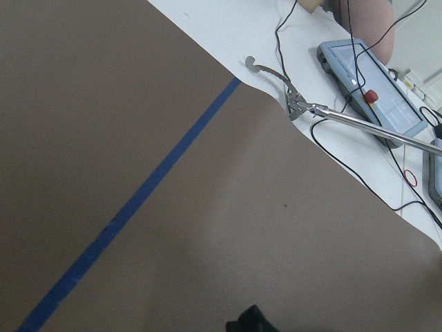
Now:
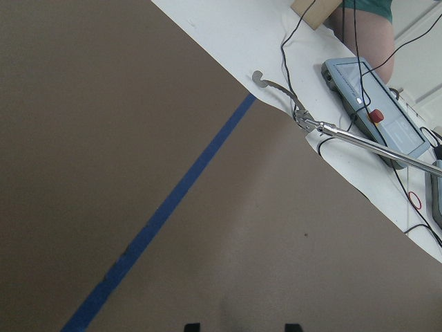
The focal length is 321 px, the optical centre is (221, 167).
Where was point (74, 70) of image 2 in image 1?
[68, 61]
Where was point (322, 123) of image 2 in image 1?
[314, 105]
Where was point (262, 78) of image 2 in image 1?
[254, 63]
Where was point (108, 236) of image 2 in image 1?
[100, 205]
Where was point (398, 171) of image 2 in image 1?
[393, 150]
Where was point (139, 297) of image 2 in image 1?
[127, 255]
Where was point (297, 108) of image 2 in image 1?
[289, 91]
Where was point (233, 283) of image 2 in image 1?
[213, 246]
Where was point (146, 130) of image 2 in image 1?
[134, 113]
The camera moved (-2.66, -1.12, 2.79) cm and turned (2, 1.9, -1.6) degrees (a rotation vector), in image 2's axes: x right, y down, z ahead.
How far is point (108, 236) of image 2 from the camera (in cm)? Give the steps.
Match in image 1: (100, 205)
Lens distortion: small
Without the rotation = (100, 205) rotated by (-2, -1.9, 1.6) degrees = (86, 213)
Disparity in y = 213 − 236 = -23 px
Pixels from centre = 213 − 167 = 46 px
Depth = (focal length × move down − pixels from centre × move ahead) / disparity = (321 × (-1.12) − 46 × 2.79) / (-23) = (-359.52 − 128.34) / (-23) = -487.86 / (-23) = 21.2 cm
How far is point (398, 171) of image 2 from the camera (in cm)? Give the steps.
Match in image 1: (393, 150)
Lens distortion: small
Without the rotation = (393, 150) rotated by (-2, -1.9, 1.6) degrees = (380, 166)
Disparity in x = 380 − 398 = -18 px
Pixels from centre = 380 − 221 = 159 px
Depth = (focal length × move right − pixels from centre × move ahead) / disparity = (321 × (-2.66) − 159 × 2.79) / (-18) = (-853.86 − 443.61) / (-18) = -1297.47 / (-18) = 72.1 cm
